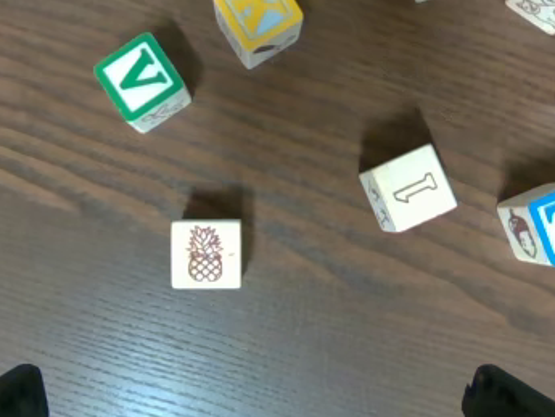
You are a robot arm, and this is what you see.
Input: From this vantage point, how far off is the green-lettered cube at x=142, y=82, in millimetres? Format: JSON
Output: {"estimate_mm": 228}
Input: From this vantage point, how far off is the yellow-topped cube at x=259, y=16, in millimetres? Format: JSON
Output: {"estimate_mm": 228}
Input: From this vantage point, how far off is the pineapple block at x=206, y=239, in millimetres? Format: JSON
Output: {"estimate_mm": 228}
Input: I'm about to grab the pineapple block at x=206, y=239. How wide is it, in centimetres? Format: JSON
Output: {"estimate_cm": 3.0}
